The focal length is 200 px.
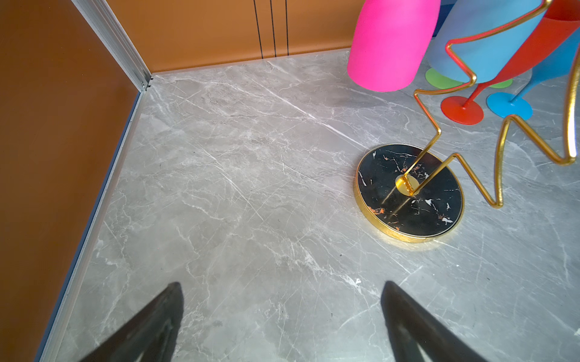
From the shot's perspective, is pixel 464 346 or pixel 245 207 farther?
pixel 245 207

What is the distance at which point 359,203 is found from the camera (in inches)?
12.56

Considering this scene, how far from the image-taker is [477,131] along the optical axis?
384 mm

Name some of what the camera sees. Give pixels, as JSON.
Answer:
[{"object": "green glass", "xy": [437, 77]}]

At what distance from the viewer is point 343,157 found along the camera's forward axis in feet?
1.22

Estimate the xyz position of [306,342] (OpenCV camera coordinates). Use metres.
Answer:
(0.029, 0.189, 0.248)

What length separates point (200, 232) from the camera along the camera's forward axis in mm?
324

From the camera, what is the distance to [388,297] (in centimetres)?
8.9

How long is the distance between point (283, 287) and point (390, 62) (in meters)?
0.28

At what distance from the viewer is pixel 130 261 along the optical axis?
1.019 ft

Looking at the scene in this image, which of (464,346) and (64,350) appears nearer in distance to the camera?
(464,346)

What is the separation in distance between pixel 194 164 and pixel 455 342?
1.320 ft

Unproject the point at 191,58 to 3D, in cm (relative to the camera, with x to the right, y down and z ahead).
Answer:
(-25.2, -30.7, 55.9)

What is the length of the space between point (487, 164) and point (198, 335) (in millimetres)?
515

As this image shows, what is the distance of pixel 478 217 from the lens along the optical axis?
12.03 inches

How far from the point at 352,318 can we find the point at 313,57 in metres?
0.53

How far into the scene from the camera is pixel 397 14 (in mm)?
184

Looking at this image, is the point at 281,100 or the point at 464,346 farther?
the point at 281,100
